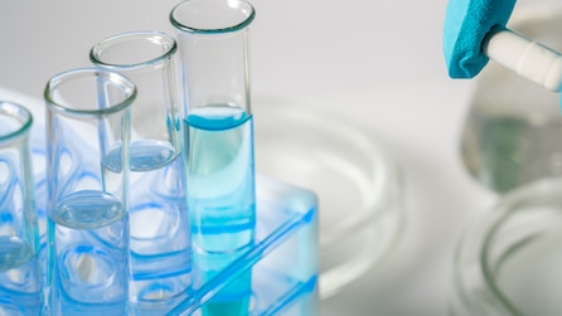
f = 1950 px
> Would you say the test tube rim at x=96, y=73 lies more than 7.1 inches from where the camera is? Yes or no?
Yes.
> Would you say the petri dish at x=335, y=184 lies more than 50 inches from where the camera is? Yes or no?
No.
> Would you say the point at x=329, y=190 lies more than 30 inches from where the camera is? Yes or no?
No.
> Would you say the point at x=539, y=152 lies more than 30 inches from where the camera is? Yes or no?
No.
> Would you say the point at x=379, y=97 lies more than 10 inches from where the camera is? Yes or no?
Yes.
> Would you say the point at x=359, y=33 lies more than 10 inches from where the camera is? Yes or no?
Yes.
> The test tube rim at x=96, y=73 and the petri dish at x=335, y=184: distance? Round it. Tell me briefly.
It comes to 6 inches.
